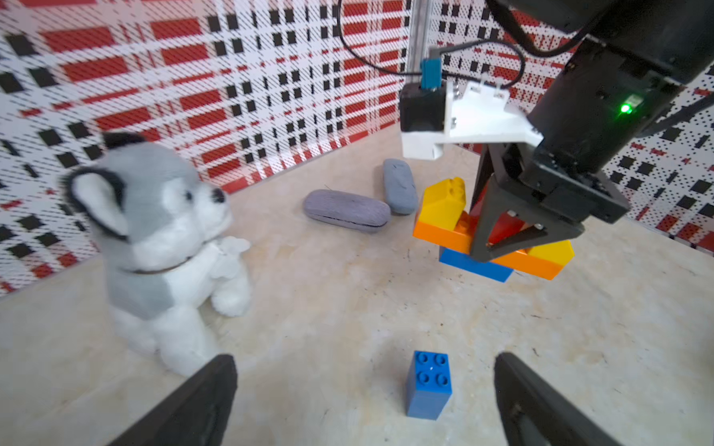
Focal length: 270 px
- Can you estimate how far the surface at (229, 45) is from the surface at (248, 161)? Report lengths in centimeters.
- 21.1 cm.
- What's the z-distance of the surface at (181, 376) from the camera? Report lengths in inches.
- 12.5 in.
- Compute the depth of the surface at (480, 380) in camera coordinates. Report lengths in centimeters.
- 31.1 cm.
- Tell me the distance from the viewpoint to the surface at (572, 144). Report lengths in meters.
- 0.161 m.
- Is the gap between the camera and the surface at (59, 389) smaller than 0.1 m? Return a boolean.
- False
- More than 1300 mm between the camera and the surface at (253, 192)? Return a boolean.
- False
